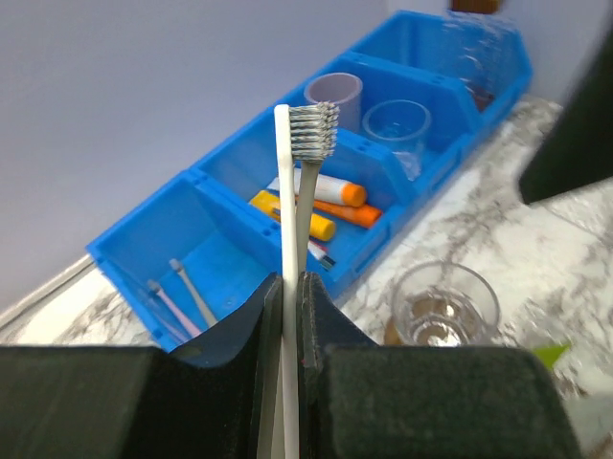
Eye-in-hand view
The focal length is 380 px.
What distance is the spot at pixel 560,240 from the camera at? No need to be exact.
Roughly 17 inches.

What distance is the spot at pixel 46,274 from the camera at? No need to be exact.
Roughly 22 inches.

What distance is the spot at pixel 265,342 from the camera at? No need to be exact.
Roughly 3 inches.

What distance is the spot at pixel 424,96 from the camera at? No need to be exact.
Roughly 20 inches.

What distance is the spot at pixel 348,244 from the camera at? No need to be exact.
Roughly 19 inches.

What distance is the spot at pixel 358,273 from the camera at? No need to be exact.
Roughly 17 inches.

